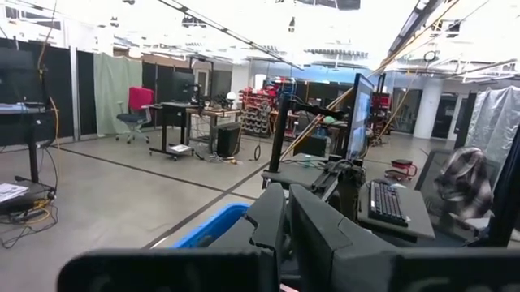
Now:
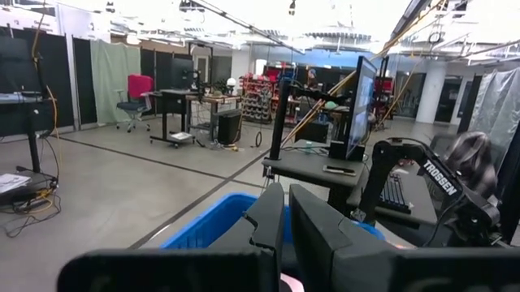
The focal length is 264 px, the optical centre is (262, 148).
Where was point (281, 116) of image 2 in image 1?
[281, 129]
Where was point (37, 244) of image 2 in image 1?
[33, 255]
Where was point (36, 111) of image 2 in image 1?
[38, 121]
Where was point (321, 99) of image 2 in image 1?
[320, 114]
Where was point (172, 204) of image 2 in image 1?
[170, 216]
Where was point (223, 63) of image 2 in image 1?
[223, 77]
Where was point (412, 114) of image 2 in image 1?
[409, 130]
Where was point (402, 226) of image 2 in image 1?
[399, 239]
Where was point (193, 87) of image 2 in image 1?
[194, 100]
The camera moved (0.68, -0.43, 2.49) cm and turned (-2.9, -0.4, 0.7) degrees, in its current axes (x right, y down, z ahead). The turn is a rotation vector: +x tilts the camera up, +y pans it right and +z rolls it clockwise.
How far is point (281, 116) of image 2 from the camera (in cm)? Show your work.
Match in image 1: (281, 129)
Lens distortion: small
With the camera's turn undone = (281, 129) rotated by (2.9, 0.4, -0.7) degrees = (283, 115)
Parallax in x = 283 - 281 = 2 px, too small to triangulate
Depth: about 125.9 cm
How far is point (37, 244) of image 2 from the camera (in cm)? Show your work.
Match in image 1: (33, 255)
Lens distortion: small
With the camera's turn undone = (33, 255) rotated by (2.9, 0.4, -0.7) degrees = (42, 242)
Parallax in x = 42 - 37 = 5 px, too small to triangulate
Depth: about 184.3 cm
